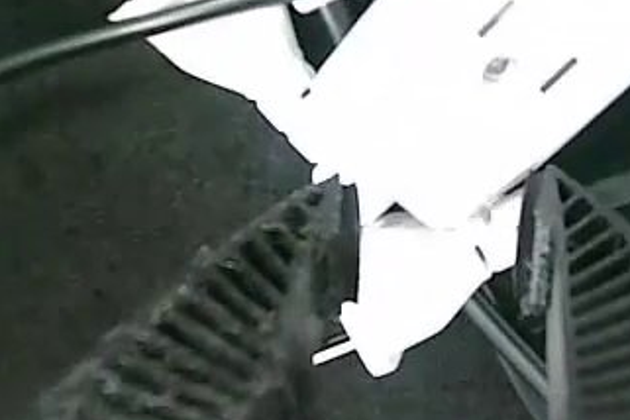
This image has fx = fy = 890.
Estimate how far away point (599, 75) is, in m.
0.11
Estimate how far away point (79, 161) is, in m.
0.15
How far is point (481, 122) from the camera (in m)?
0.12
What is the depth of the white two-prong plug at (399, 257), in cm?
13.3
